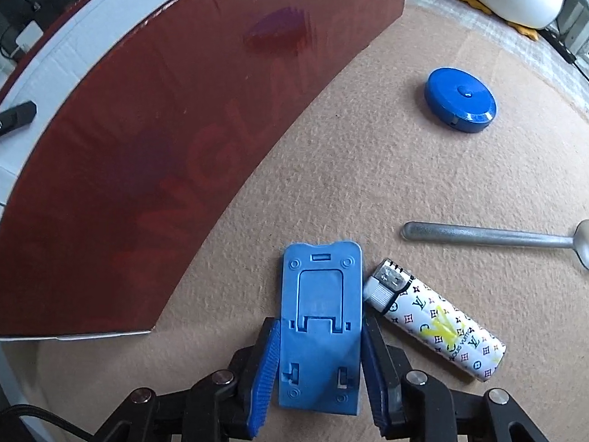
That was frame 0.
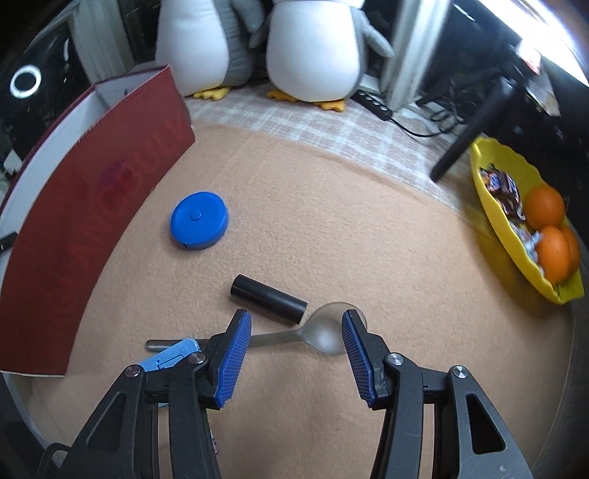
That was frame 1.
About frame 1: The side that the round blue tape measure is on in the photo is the left.
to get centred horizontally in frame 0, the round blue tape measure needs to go left.
